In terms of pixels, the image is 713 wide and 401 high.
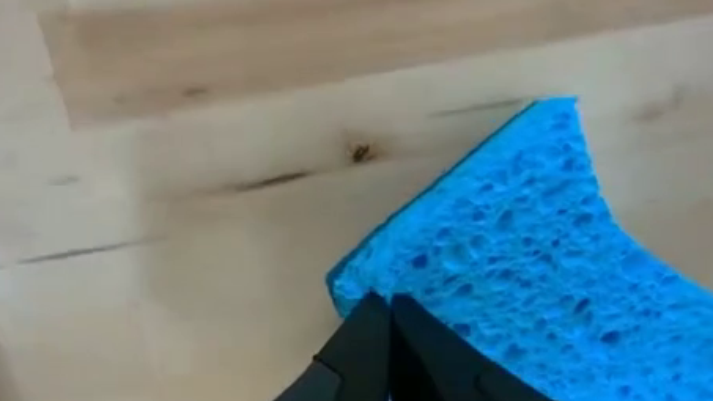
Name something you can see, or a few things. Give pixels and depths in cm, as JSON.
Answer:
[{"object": "blue sponge", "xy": [557, 286], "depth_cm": 11.7}]

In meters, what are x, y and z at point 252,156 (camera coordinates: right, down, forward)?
(-0.025, -0.010, 0.123)

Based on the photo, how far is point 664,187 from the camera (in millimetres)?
128

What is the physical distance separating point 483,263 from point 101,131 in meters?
0.095

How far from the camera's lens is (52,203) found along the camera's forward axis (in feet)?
0.407

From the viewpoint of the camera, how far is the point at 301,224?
0.127m

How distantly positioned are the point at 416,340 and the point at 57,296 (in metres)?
0.099

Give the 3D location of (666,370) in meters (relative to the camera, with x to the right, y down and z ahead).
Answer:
(0.077, 0.042, 0.124)

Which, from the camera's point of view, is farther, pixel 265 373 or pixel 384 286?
pixel 265 373

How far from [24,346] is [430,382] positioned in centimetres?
11.7

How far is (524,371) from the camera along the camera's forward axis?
0.390 ft

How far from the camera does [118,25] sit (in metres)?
0.117

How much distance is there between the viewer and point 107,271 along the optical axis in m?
0.128

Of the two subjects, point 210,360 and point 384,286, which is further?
point 210,360

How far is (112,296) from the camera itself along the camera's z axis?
0.129 m

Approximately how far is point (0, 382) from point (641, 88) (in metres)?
0.181

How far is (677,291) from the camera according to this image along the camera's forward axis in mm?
122
